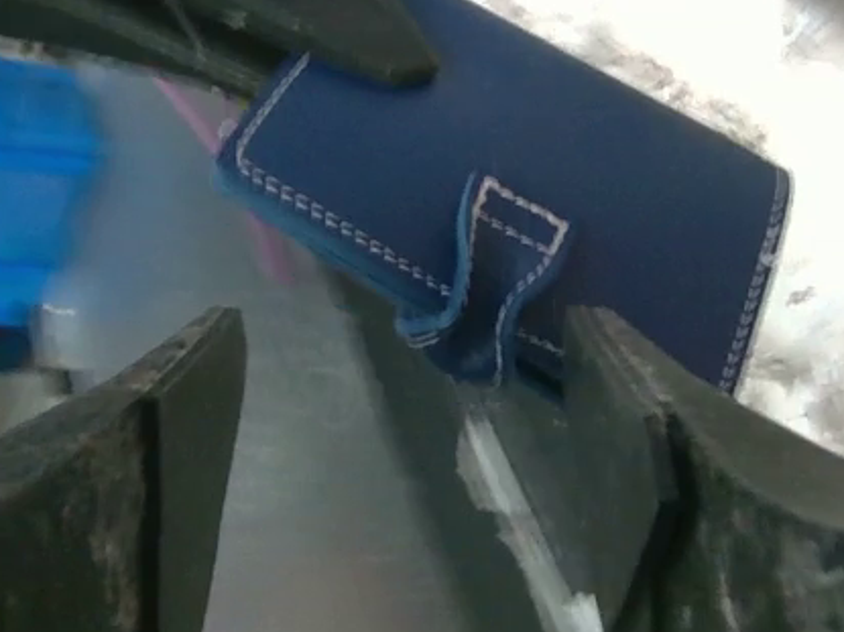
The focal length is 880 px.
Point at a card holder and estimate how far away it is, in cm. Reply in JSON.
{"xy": [515, 196], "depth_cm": 16.5}
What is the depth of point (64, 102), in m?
0.854
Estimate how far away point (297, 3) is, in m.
0.169
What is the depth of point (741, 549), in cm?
6.6
